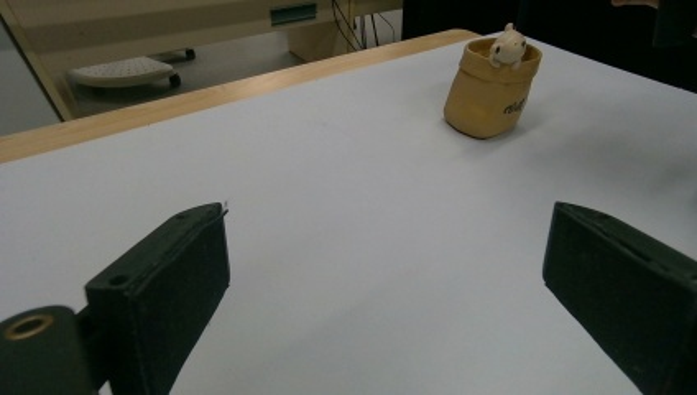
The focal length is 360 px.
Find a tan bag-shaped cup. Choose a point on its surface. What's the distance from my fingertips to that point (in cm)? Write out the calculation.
Where the fingertips would meet: at (379, 221), depth ≈ 11.4 cm
Tan bag-shaped cup: at (490, 89), depth ≈ 32.9 cm
Ahead = object depth - fingertip depth = 32.9 - 11.4 = 21.5 cm
Right of the fingertips ≈ 12.1 cm
Down from the fingertips ≈ -10.7 cm
Total distance = sqrt(ahead^2 + right^2 + down^2) = sqrt(21.5^2 + 12.1^2 + (-10.7)^2) = 26.9 cm
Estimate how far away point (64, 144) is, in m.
0.369
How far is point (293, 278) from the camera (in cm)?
23.1
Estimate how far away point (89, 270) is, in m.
0.231
